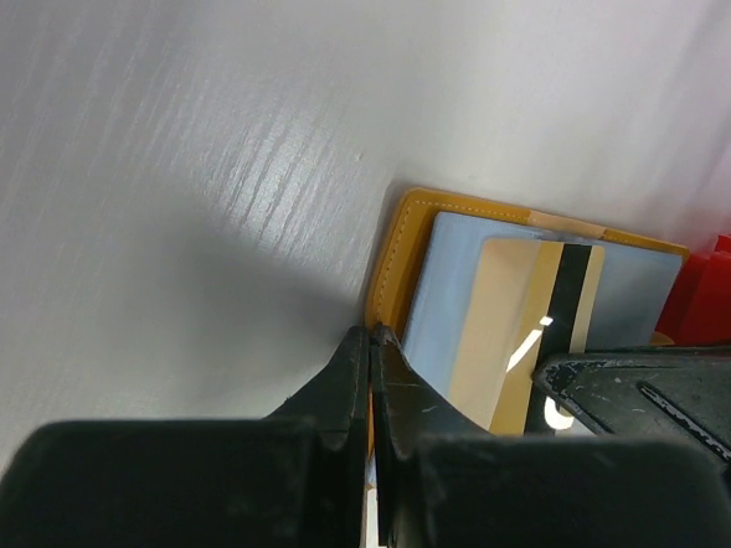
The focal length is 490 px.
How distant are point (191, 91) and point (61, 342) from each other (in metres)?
0.061

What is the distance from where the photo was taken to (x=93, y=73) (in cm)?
9.0

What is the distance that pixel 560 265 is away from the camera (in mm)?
173

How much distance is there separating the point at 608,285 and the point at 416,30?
4.99 inches

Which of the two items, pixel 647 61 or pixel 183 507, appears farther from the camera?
pixel 647 61

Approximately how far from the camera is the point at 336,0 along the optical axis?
10.8 cm

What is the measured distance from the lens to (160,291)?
0.368 feet

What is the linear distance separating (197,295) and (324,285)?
3.4 cm

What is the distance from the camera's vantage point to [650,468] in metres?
0.032

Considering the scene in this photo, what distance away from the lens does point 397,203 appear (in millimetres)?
138

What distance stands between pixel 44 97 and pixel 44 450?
79 millimetres

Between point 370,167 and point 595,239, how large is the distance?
0.336 feet

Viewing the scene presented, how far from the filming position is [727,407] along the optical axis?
161mm

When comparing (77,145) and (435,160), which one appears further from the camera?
(435,160)

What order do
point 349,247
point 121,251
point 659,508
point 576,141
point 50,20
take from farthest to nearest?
point 576,141, point 349,247, point 121,251, point 50,20, point 659,508

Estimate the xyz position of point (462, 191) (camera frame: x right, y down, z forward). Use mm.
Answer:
(30, -26, 150)

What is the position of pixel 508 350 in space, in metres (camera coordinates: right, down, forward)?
(0.052, 0.028, 0.174)

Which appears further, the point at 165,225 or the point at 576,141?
the point at 576,141

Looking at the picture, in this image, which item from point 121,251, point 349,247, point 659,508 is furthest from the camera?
point 349,247

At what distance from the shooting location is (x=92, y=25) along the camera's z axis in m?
0.087

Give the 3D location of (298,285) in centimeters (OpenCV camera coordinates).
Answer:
(-1.8, 0.3, 13.1)

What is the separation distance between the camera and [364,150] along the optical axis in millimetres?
126

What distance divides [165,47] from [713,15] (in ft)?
0.660
